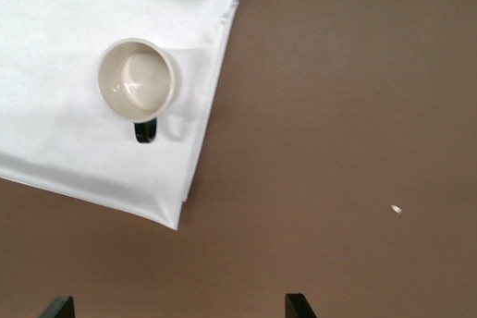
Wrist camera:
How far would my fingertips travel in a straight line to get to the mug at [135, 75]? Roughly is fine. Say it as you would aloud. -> Fifteen inches.
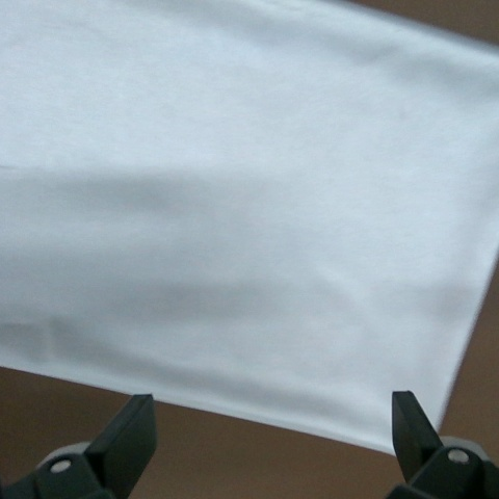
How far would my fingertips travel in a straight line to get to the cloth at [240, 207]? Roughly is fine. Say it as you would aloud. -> Seven inches.
